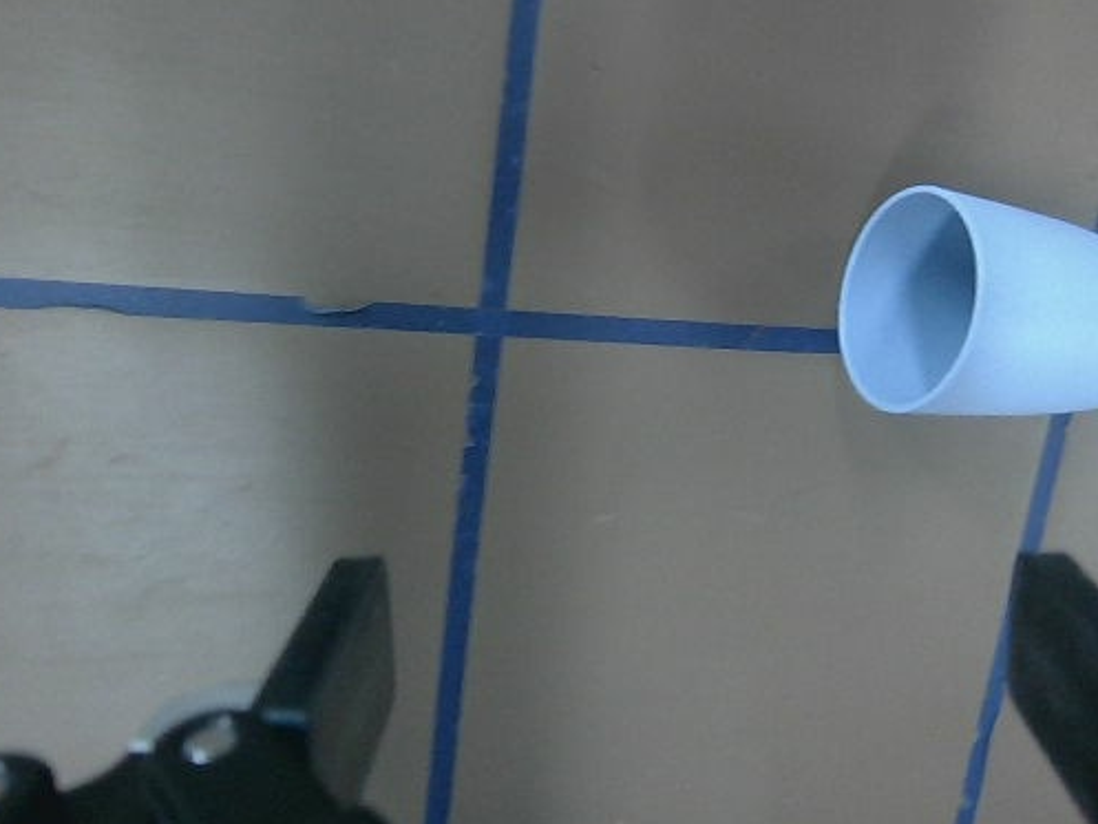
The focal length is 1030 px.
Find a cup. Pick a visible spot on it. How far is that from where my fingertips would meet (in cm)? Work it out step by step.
Where the fingertips would meet: at (698, 583), depth ≈ 15.9 cm
Cup: at (986, 308), depth ≈ 31.7 cm
Ahead = object depth - fingertip depth = 31.7 - 15.9 = 15.8 cm
Right of the fingertips ≈ 10.0 cm
Down from the fingertips ≈ -4.6 cm
Distance = √(ahead² + right² + down²) = √(15.8² + 10.0² + (-4.6)²) = 19.3 cm
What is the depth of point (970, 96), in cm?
38.5
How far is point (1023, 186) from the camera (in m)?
0.399
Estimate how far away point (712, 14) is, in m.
0.356
